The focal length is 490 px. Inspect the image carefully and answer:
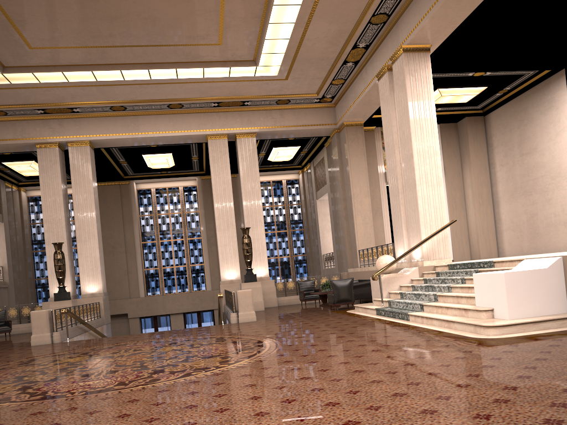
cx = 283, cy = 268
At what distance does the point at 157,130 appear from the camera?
17060 mm

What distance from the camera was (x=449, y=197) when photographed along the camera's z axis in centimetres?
1887

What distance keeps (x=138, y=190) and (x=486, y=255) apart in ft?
53.5

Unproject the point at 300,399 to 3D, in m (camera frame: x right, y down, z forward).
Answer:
(0.15, 1.12, 4.16)

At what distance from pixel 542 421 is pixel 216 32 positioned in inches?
482

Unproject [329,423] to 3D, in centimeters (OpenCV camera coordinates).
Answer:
(32, 109, 342)

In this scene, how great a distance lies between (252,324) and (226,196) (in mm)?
7265

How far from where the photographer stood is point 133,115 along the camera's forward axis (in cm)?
1695

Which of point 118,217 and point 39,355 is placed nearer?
point 39,355

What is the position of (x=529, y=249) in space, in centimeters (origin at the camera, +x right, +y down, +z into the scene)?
(840, -64, 1668)

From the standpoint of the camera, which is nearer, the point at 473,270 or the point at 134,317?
the point at 473,270

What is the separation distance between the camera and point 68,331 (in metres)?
12.3

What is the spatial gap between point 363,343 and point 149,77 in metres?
11.3

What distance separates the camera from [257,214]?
697 inches

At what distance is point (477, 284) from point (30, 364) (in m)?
7.39

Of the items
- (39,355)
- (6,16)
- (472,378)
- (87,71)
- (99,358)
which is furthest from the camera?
(87,71)

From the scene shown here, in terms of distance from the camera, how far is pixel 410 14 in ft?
37.5

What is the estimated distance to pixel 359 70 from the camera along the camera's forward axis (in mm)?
15082

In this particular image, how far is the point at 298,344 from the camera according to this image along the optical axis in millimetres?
7446

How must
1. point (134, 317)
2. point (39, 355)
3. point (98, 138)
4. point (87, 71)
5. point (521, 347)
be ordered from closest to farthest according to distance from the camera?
point (521, 347) → point (39, 355) → point (87, 71) → point (98, 138) → point (134, 317)

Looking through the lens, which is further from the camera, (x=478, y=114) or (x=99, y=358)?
(x=478, y=114)

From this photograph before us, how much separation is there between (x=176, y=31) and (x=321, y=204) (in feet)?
39.3

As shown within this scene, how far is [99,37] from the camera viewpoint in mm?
12177
